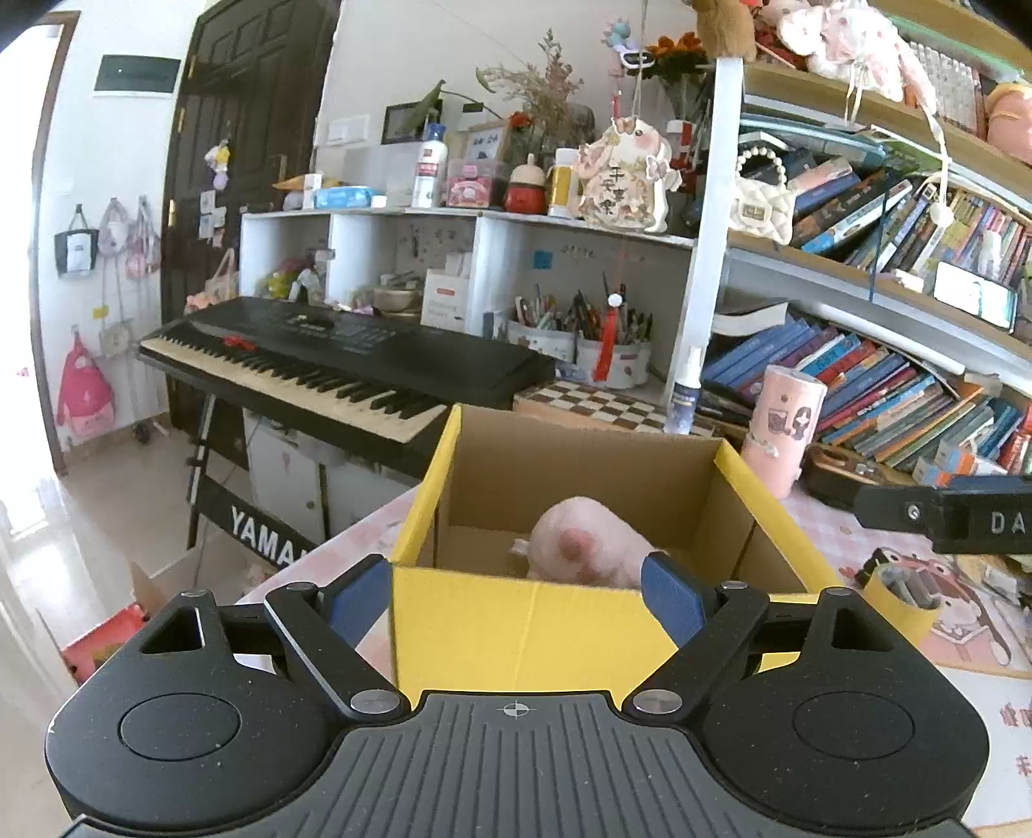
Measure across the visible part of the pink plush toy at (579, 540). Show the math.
Actual size ~ 9.1 cm
Edges: (530, 535), (653, 548)
Size in the image = sqrt((653 - 530)**2 + (548 - 535)**2) = 124 px
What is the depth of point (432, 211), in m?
0.831
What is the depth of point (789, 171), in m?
0.545
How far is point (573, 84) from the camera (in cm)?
77.7
